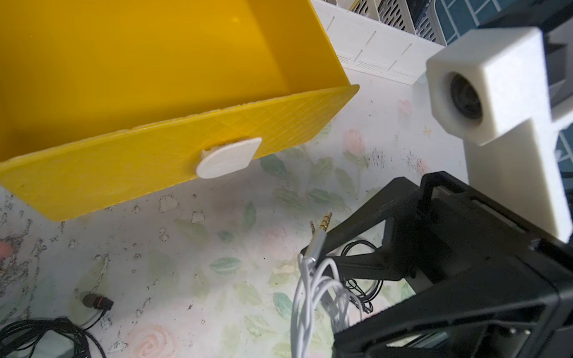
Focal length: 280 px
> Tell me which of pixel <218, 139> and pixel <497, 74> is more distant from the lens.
pixel <218, 139>
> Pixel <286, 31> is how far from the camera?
0.220 m
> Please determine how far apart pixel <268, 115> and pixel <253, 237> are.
0.215 m
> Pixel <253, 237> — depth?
0.342 m
